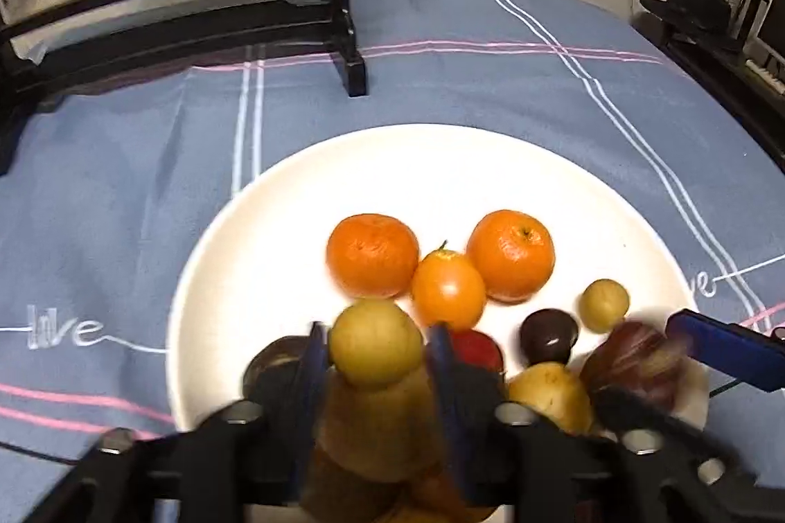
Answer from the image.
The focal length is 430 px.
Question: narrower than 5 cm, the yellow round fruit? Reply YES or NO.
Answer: YES

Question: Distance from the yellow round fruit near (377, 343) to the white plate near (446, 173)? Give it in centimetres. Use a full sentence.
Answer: The 3D distance between the white plate and the yellow round fruit comes to 16.3 cm.

